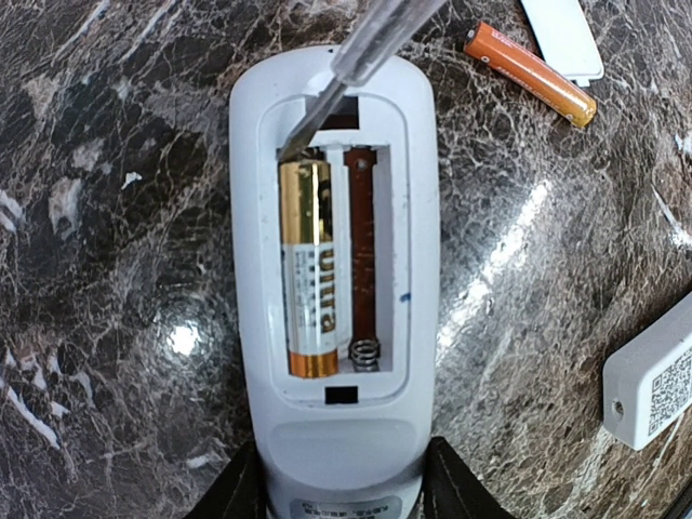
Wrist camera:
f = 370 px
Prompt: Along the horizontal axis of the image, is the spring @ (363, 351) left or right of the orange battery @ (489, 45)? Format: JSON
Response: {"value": "left"}

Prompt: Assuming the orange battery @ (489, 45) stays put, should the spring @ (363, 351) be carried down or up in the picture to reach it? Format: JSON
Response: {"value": "up"}

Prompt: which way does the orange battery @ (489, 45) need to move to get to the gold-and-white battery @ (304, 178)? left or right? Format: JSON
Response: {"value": "left"}

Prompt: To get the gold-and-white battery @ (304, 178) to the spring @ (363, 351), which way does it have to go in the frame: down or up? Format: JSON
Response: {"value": "down"}

